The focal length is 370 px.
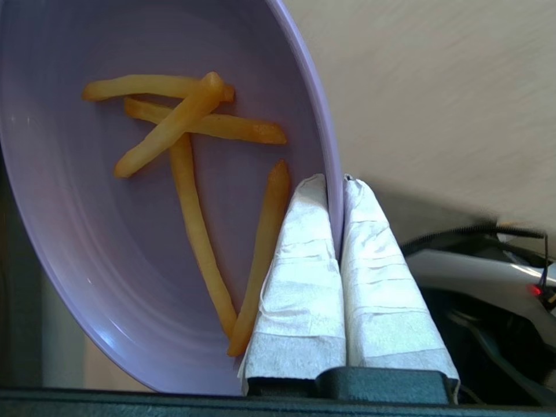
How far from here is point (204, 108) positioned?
0.16 m

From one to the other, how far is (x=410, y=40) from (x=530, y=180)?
0.12 m

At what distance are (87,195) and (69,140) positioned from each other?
29mm

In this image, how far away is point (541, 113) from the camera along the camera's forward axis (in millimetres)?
217

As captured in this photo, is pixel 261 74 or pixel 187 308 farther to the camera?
pixel 187 308

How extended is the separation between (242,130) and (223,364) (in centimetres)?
10.7

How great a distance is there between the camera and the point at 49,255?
0.20 metres

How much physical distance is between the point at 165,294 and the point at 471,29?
0.23 metres

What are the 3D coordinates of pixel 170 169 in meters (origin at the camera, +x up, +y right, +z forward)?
(0.019, -0.052, 0.183)

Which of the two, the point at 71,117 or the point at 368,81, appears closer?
the point at 71,117

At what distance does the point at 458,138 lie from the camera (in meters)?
0.23

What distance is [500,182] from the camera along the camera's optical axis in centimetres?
23.2

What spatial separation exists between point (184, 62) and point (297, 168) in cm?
6.9

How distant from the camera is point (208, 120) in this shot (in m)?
0.16

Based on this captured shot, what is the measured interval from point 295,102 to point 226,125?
32mm

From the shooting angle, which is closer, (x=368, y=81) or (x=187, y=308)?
(x=187, y=308)

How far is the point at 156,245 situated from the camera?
195mm

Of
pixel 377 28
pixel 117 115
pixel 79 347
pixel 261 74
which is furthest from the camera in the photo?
pixel 79 347

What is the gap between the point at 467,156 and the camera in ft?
0.77

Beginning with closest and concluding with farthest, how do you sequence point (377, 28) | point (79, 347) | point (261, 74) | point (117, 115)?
point (261, 74) → point (117, 115) → point (377, 28) → point (79, 347)

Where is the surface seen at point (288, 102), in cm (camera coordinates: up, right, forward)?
(4.1, 0.4, 14.4)

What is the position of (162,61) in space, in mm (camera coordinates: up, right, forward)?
(66, -51, 168)

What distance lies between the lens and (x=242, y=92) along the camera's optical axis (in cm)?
15.5
